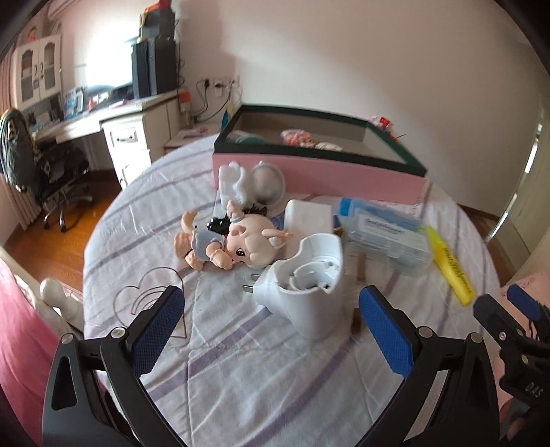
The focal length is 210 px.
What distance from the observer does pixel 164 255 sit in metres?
0.16

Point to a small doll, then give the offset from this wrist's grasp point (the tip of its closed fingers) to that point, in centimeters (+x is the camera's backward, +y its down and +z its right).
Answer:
[237, 244], offset (-1.0, -2.3, -2.1)

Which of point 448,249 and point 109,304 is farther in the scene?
point 448,249

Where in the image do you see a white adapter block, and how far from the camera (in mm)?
(307, 216), 166 mm

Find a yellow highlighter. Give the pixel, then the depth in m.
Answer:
[449,266], 0.157 m

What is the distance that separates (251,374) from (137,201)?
0.711 feet

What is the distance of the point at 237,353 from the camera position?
0.11 metres

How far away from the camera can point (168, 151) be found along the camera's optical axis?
106.7 cm

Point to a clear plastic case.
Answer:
(384,234)

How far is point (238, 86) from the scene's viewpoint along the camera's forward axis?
1139 millimetres

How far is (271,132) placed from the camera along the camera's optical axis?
394mm

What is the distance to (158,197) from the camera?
21.9 centimetres

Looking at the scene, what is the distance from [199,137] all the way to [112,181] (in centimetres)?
110.6

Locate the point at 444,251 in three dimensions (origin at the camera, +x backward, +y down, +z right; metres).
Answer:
(-0.169, 0.028, 0.189)

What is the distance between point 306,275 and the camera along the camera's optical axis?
0.405 ft

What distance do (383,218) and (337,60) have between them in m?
1.35

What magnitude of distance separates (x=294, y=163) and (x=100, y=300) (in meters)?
0.23

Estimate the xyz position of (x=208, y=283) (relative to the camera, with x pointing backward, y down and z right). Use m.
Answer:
(-0.148, 0.043, -0.045)

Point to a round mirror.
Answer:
(266, 179)

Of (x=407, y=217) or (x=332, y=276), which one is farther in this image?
(x=407, y=217)

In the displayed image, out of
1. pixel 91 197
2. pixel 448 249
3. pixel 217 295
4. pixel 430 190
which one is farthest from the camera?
pixel 91 197

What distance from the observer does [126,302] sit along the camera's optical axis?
125 millimetres
